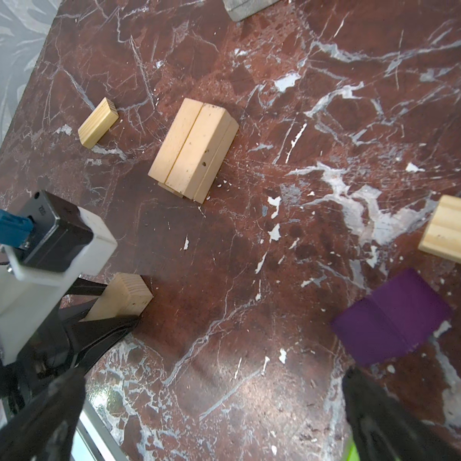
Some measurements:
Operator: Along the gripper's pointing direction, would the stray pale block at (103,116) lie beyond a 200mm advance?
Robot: Yes.
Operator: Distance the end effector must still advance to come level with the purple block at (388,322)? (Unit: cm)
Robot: 3.6cm or so.
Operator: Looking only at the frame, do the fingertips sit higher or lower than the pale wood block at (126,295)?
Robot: The fingertips are lower in the frame.
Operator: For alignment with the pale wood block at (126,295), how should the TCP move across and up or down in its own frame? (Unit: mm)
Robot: Go 71mm left and 62mm down.
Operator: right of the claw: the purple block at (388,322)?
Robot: Yes.
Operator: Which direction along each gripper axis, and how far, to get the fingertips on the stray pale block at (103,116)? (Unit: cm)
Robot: You'd move 13.2cm left, 6.2cm up and 29.7cm forward.
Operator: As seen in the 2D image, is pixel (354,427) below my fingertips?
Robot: Yes.
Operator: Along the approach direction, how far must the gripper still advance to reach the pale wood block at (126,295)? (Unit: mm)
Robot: 121mm ahead.
